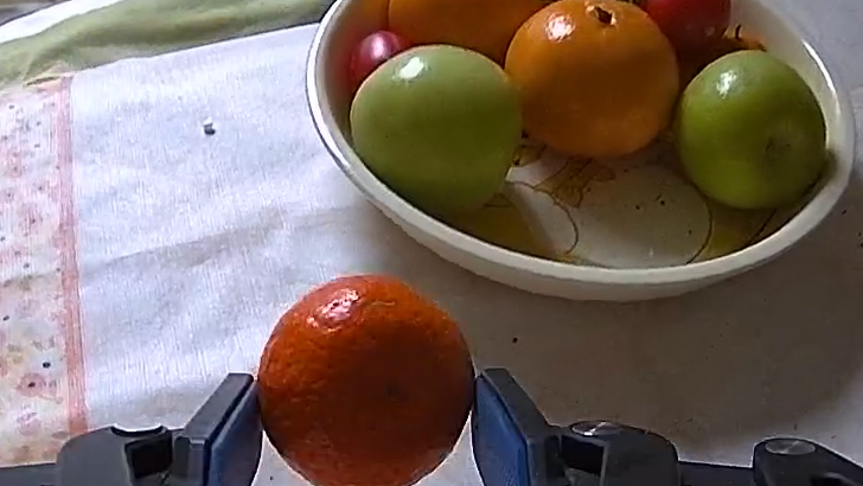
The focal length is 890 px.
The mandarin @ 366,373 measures 3.5 centimeters across.
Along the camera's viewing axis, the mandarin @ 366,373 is 13.5 centimeters out.
